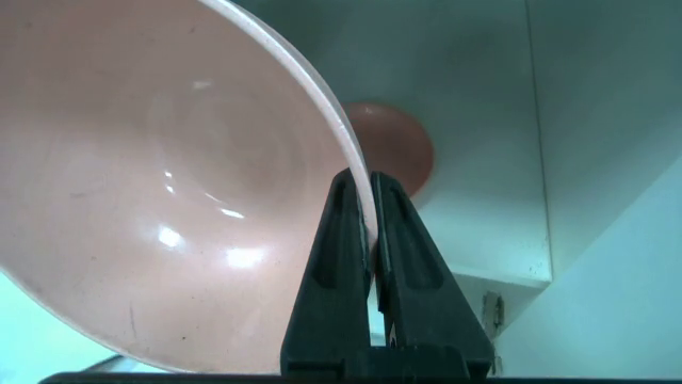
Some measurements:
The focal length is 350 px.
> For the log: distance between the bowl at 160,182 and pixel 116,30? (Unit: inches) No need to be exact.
Roughly 3 in.
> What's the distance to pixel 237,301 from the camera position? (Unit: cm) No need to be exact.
I'd estimate 16 cm.
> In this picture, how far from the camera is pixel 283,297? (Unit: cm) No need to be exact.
Maybe 15 cm.
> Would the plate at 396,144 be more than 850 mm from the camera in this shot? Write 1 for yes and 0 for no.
0
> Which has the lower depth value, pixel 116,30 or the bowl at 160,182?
pixel 116,30
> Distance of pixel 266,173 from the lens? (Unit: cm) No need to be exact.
Approximately 16 cm.
